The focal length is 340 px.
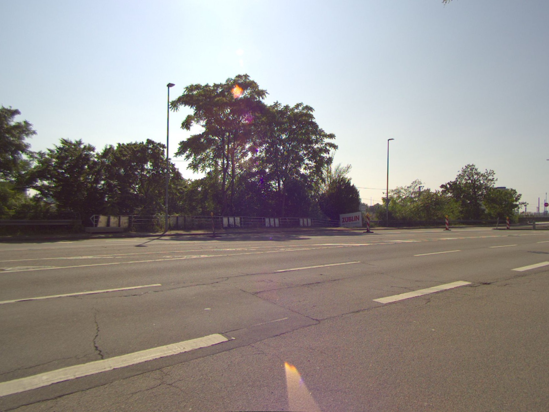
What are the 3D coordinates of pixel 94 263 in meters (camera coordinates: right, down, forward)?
(-4.39, 1.35, 8.13)

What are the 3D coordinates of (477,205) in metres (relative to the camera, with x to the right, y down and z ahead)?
(38.12, -0.14, 64.43)

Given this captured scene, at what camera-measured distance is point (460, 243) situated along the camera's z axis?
15535mm

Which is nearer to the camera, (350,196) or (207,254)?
(207,254)

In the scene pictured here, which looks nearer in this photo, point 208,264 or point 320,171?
point 208,264

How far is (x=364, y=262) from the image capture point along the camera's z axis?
9546 millimetres

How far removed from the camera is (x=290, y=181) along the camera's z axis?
3329 centimetres

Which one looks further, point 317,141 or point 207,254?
point 317,141

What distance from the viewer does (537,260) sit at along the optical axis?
35.1 feet

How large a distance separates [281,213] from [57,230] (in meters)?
21.8

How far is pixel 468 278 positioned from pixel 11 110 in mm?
23753

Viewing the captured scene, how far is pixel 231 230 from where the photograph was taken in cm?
2504

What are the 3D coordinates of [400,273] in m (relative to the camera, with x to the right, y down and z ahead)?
(2.94, 1.52, 7.95)

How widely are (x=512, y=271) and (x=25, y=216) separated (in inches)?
927

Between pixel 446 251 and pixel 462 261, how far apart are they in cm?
215

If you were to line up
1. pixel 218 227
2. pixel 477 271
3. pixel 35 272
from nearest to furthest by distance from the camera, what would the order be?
1. pixel 35 272
2. pixel 477 271
3. pixel 218 227

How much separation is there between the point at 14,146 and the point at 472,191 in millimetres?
63774

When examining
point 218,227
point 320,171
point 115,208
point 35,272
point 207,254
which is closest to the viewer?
point 35,272

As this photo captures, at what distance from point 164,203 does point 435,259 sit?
949 inches

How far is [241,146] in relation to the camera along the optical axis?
37.8 m

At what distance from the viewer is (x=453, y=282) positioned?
712cm

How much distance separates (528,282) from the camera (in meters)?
7.30

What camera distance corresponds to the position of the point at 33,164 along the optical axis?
69.6 feet
